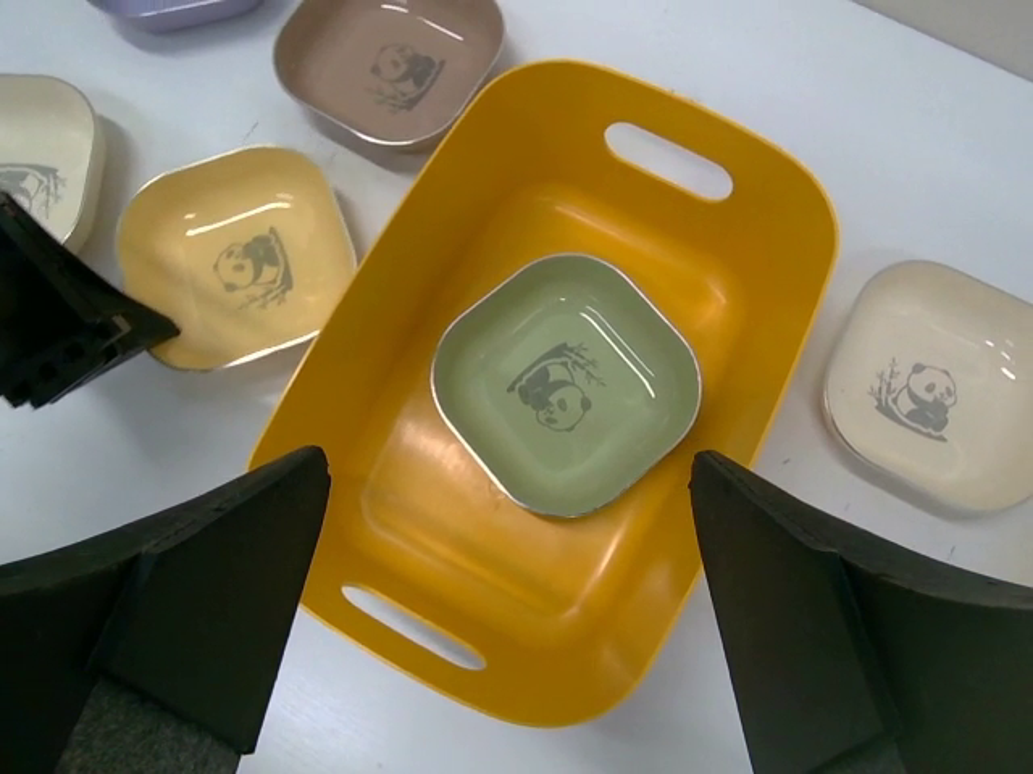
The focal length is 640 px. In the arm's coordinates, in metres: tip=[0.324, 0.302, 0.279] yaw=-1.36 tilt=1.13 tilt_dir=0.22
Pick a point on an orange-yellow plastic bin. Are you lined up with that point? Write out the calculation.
Orange-yellow plastic bin: pixel (568, 605)
Spot straight below the gripper: (528, 517)
Error right in the image ≈ 0.025 m
Error up in the image ≈ -0.052 m
Image right, in the arm's axes = (cos(yaw), sin(yaw)) = (cos(-1.36), sin(-1.36)) = (0.209, -0.978)
Image up, in the arm's axes = (-sin(yaw), cos(yaw)) = (0.978, 0.209)
Move = error right · image right + error up · image up = 0.025 · (0.209, -0.978) + (-0.052) · (0.978, 0.209) = (-0.046, -0.035) m
Target = tip + move = (0.324, 0.302) + (-0.046, -0.035) = (0.278, 0.267) m
Length of the move = √((-0.046)² + (-0.035)²) = 0.058 m
Lined up (within 0.02 m)? 0.058 ≥ 0.02, so no
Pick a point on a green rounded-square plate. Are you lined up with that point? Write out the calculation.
Green rounded-square plate: pixel (568, 386)
Spot straight below the gripper: (528, 517)
Error right in the image ≈ 0.026 m
Error up in the image ≈ 0.082 m
Image right, in the arm's axes = (cos(yaw), sin(yaw)) = (cos(-1.36), sin(-1.36)) = (0.209, -0.978)
Image up, in the arm's axes = (-sin(yaw), cos(yaw)) = (0.978, 0.209)
Move = error right · image right + error up · image up = 0.026 · (0.209, -0.978) + 0.082 · (0.978, 0.209) = (0.086, -0.008) m
Target = tip + move = (0.324, 0.302) + (0.086, -0.008) = (0.410, 0.294) m
Length of the move = √(0.086² + (-0.008)²) = 0.086 m
Lined up (within 0.02 m)? 0.086 ≥ 0.02, so no
